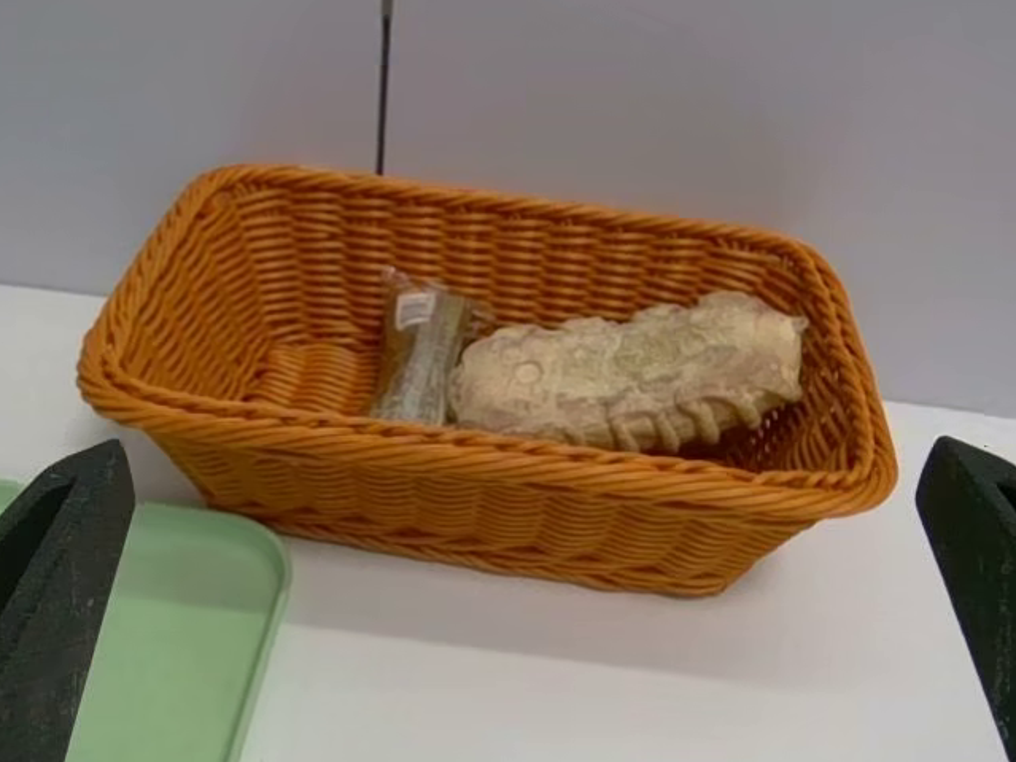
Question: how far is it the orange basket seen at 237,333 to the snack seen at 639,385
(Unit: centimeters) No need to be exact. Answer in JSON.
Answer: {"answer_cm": 19}

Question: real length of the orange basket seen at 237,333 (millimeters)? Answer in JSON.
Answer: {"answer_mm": 292}

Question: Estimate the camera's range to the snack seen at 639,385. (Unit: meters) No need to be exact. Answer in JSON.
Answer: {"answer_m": 0.43}

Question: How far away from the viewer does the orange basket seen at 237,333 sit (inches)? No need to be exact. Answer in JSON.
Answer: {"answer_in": 19}

